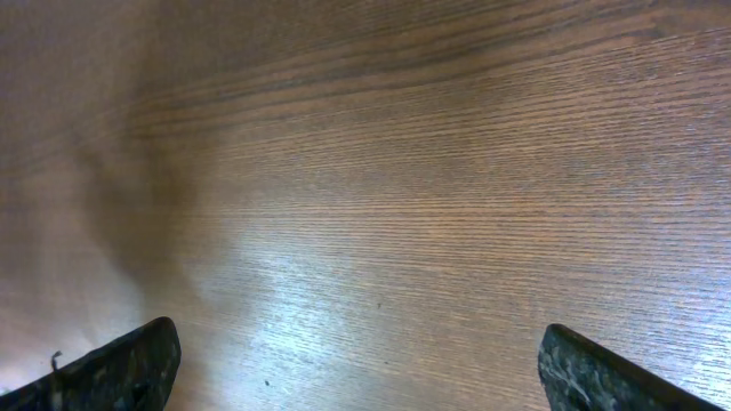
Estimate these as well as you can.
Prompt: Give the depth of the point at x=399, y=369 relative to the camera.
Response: It's 24.3 cm away.

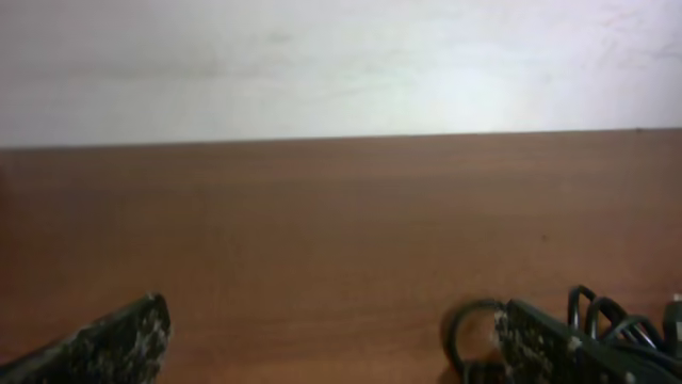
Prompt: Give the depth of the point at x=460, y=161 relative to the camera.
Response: It's 54.2 cm away.

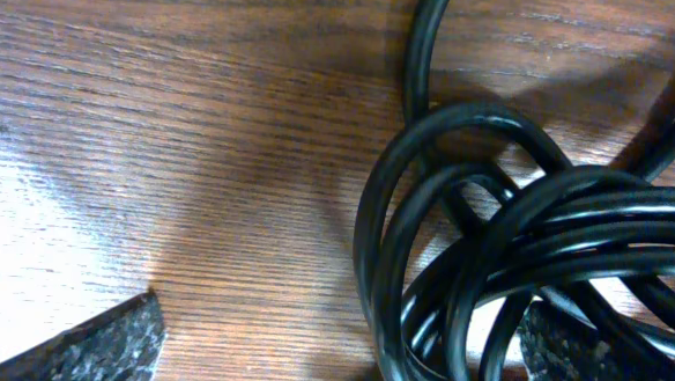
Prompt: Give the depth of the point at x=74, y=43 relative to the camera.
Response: It's 7.5 cm away.

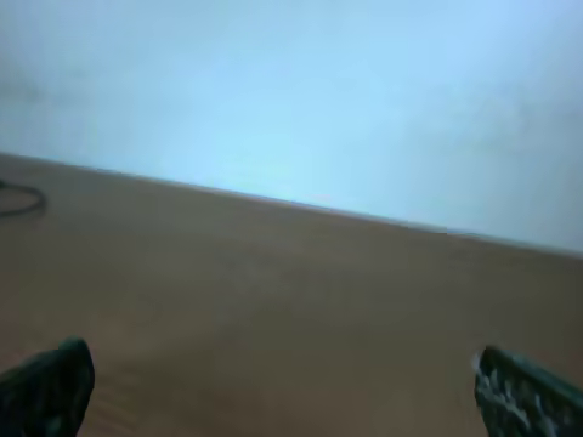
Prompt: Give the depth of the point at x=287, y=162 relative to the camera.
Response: It's 62.3 cm away.

